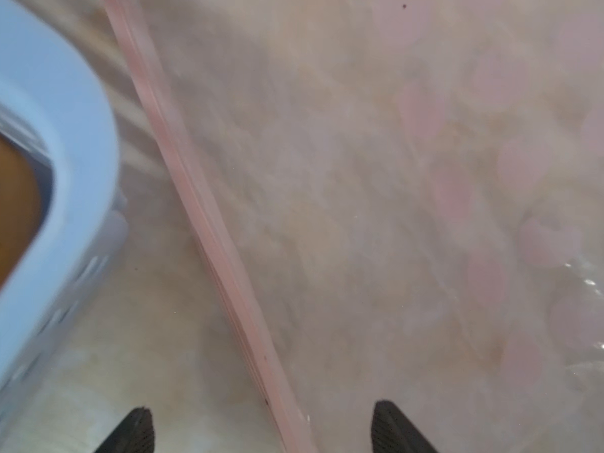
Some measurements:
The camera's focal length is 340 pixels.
- the spot at pixel (511, 290) depth from viewpoint: 16.9 cm
- camera range to the spot at pixel (218, 36): 13.2 cm
- depth reading for the pink zip strip at pixel (209, 235): 12.4 cm
- lens-to-spot at pixel (443, 4) distance: 17.0 cm
- dist the spot at pixel (218, 36) to the pink zip strip at pixel (209, 235): 7.3 cm
- d(the spot at pixel (543, 89), the spot at pixel (511, 290)): 9.6 cm
- the spot at pixel (74, 129) depth: 4.2 cm
- range to the spot at pixel (134, 412): 8.3 cm
